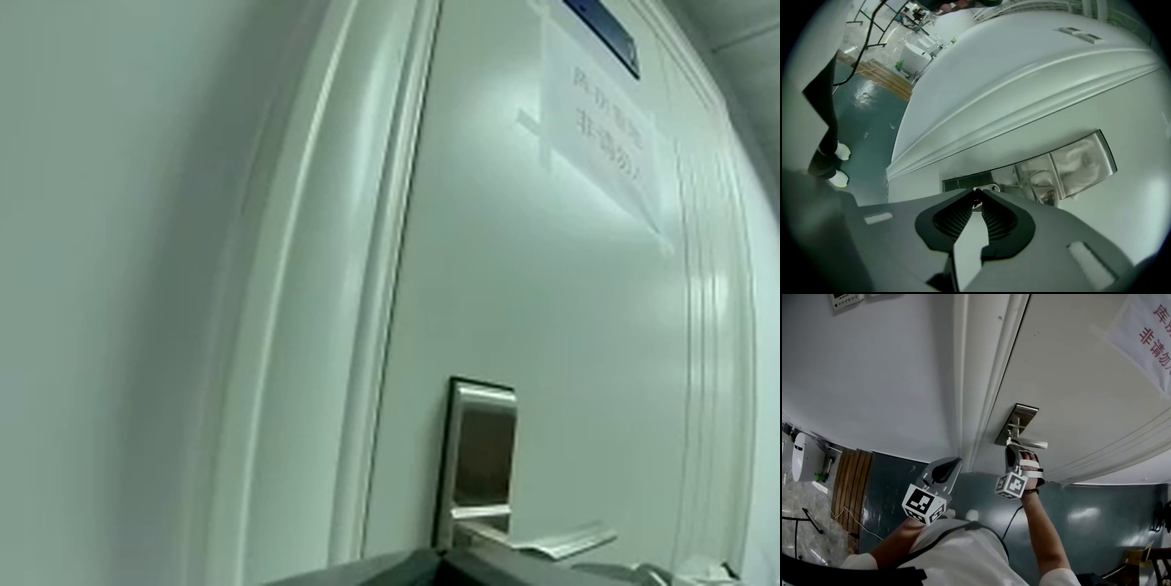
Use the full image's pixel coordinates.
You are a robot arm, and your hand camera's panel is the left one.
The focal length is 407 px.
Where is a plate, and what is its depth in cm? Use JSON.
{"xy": [480, 451], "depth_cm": 31.4}
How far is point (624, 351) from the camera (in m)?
0.467
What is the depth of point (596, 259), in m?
0.446
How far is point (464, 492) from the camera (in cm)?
30.1
